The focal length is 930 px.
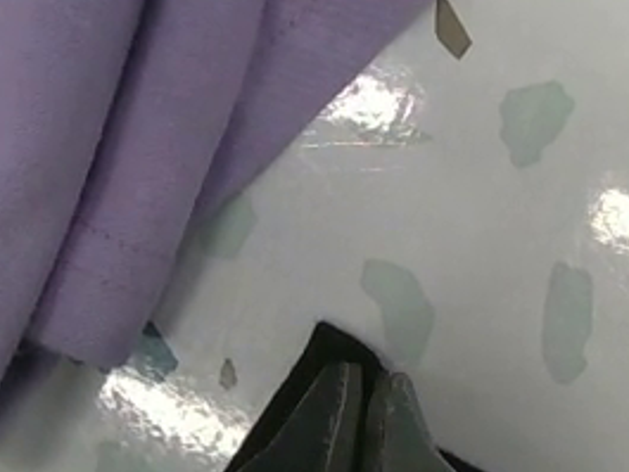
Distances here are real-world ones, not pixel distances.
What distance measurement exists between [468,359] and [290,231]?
3.6 centimetres

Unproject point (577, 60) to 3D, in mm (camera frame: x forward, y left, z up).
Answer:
(142, -42, 28)

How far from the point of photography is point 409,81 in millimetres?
148

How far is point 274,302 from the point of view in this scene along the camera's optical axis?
155 millimetres

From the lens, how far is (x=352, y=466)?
0.337ft

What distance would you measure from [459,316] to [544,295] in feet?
0.047

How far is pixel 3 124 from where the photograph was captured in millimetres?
133

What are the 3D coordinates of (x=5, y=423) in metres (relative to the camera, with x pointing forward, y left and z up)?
(0.167, 0.053, -0.033)

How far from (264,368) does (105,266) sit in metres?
0.032

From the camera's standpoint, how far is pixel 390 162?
150 millimetres

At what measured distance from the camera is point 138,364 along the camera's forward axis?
0.529ft

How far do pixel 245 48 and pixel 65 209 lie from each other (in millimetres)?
35

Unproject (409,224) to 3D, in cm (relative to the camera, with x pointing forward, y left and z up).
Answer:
(15.0, -1.6, 0.2)

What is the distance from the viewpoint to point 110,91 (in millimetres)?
136

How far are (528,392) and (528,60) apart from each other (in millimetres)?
53

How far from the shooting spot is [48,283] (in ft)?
0.466

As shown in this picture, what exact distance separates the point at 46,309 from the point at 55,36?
0.132 feet

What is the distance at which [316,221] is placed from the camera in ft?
0.502
